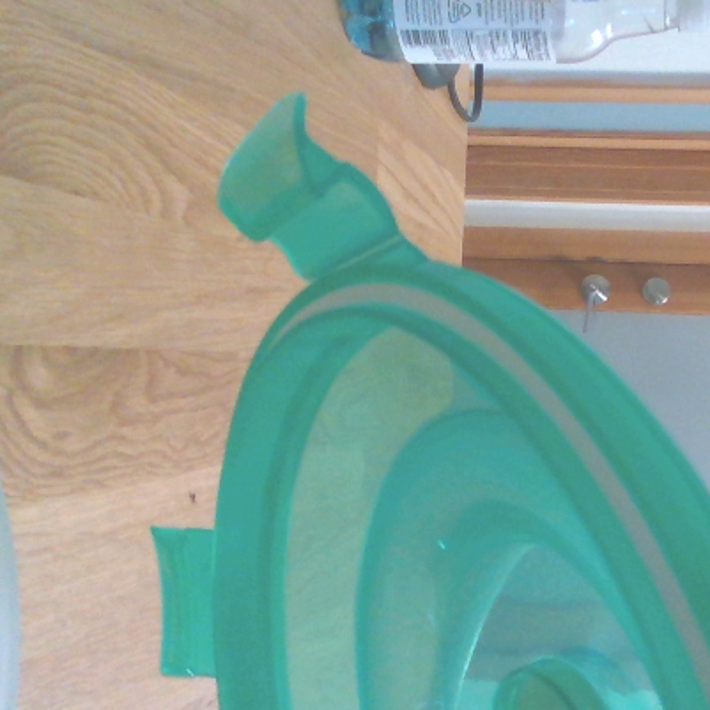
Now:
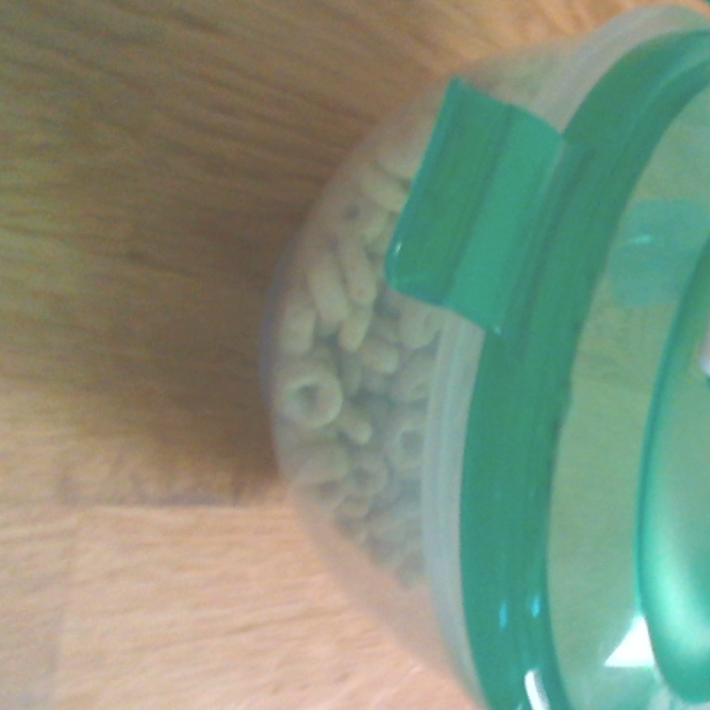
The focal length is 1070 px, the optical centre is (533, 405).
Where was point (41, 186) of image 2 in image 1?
out of view
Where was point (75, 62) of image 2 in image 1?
out of view
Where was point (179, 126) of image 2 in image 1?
out of view
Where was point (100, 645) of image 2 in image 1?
out of view
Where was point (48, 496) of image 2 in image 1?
out of view
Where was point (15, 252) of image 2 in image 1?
out of view
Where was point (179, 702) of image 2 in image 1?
out of view
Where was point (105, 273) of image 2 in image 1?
out of view
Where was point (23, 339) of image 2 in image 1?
out of view
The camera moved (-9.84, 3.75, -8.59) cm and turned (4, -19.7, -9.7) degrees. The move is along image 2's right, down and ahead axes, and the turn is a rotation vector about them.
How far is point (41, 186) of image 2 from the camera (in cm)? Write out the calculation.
In image 1: out of view, so can't triangulate
Estimated depth ≈ 21.3 cm
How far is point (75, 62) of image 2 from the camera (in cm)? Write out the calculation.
In image 1: out of view, so can't triangulate
Estimated depth ≈ 21.3 cm
